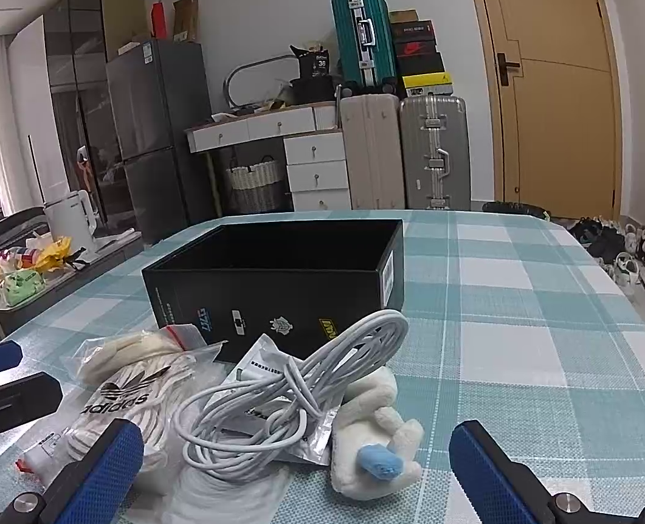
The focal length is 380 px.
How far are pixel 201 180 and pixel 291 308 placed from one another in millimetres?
2366

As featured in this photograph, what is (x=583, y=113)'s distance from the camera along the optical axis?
5.895 ft

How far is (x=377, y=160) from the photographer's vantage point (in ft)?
6.272

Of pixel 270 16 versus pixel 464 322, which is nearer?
pixel 464 322

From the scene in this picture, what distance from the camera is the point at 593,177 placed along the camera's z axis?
1914 millimetres

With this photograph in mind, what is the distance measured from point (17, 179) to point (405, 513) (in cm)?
403.3

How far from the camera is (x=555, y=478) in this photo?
133mm

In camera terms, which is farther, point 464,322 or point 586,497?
point 464,322

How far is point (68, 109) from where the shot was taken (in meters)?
2.390

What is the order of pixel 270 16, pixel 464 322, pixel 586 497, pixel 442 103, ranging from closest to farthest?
pixel 586 497 → pixel 464 322 → pixel 442 103 → pixel 270 16

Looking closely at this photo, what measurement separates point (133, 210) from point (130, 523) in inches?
115.93

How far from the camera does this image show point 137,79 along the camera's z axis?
207.1cm

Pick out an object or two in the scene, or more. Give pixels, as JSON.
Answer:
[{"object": "coiled white cable", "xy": [286, 398]}]

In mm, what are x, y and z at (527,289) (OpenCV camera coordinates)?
(199, 20, 323)

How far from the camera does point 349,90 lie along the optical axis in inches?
73.35

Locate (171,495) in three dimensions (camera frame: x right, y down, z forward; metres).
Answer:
(-0.075, 0.114, 0.148)

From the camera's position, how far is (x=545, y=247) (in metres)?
0.431

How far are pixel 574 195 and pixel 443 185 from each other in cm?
104.2
